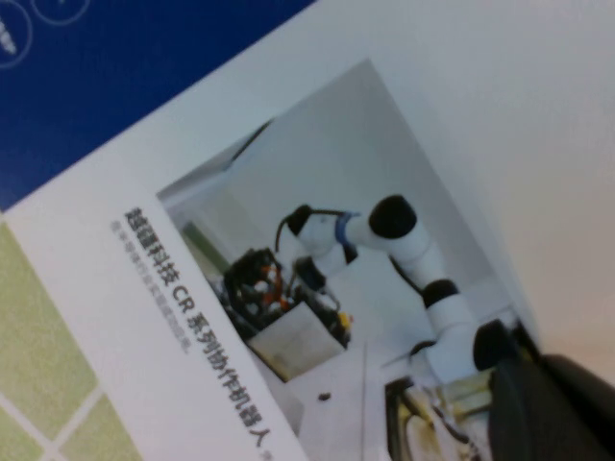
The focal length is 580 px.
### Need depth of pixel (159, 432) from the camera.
140 mm, roughly.

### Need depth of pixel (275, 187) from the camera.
134 mm, roughly.

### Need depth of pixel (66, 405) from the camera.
146 mm, roughly.

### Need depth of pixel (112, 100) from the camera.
140 mm, roughly.

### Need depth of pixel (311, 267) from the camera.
133 mm, roughly.

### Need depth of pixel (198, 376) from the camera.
138 mm, roughly.

